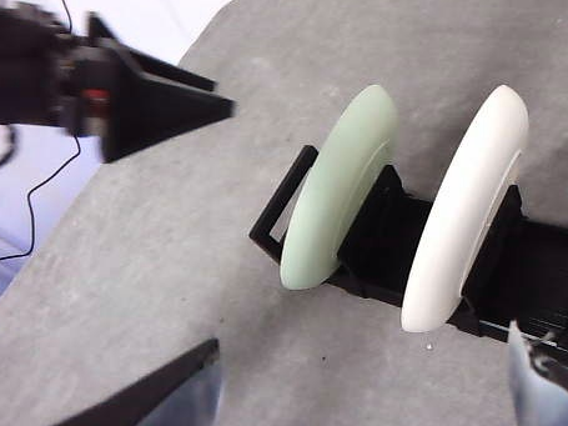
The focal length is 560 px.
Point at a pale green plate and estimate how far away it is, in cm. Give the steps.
Location: (357, 148)
Edges: (290, 287), (386, 92)
Size in pixels = sqrt((386 - 290)^2 + (287 - 92)^2) = 217 px
Actual size ≈ 17.8 cm
Depth = focal length * actual size / size in pixels = 560 * 17.8 / 217 = 45.9 cm
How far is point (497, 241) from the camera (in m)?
0.470
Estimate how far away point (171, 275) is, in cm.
68.5
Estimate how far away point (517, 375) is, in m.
0.124
